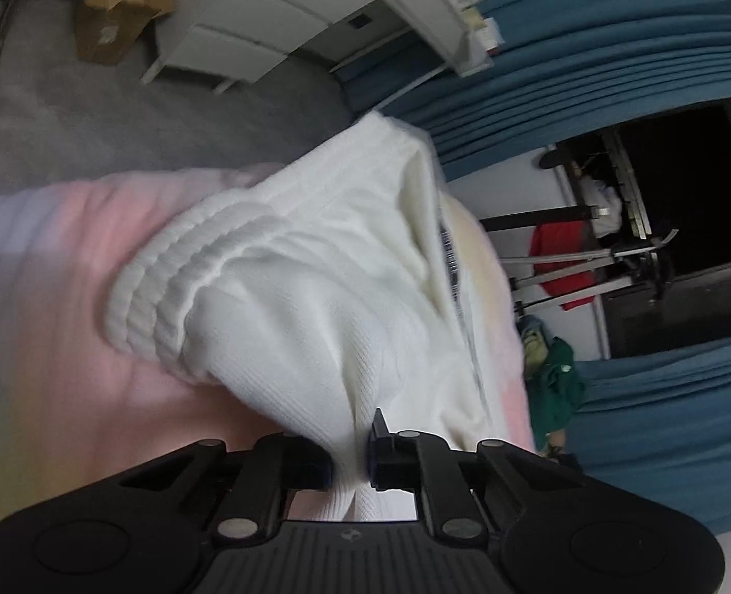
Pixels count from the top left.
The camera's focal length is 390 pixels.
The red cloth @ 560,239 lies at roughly 134.8 cm from the camera.
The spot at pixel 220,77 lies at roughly 121.5 cm from the camera.
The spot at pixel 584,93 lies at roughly 146.8 cm from the camera.
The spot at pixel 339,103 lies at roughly 192.3 cm from the camera.
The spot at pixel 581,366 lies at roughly 175.4 cm from the camera.
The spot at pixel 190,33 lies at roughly 79.3 cm from the camera.
